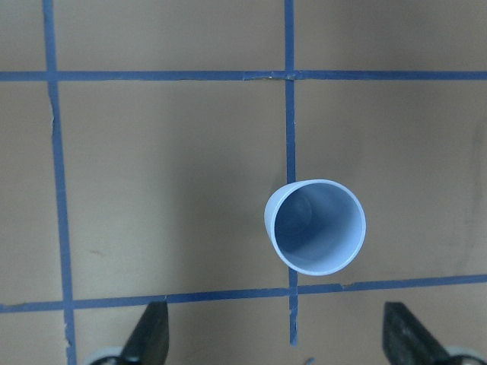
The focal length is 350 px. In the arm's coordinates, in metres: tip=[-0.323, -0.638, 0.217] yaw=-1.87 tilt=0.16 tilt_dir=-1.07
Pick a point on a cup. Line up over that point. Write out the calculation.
Cup: at (313, 217)
Spot straight below the gripper: (236, 237)
Offset right in the picture ≈ 0.085 m
Offset up in the picture ≈ 0.020 m
Picture right, in the arm's axes = (cos(yaw), sin(yaw)) = (cos(-1.87), sin(-1.87)) = (-0.295, -0.956)
Picture up, in the arm's axes = (-sin(yaw), cos(yaw)) = (0.956, -0.295)
Move = offset right × picture right + offset up × picture up = 0.085 × (-0.295, -0.956) + 0.020 × (0.956, -0.295) = (-0.006, -0.087) m
Goal = tip + move = (-0.323, -0.638) + (-0.006, -0.087) = (-0.329, -0.725) m
Distance to move = √((-0.006)² + (-0.087)²) = 0.087 m
Lined up to begin with (within 0.02 m)? 0.087 ≥ 0.02, so no
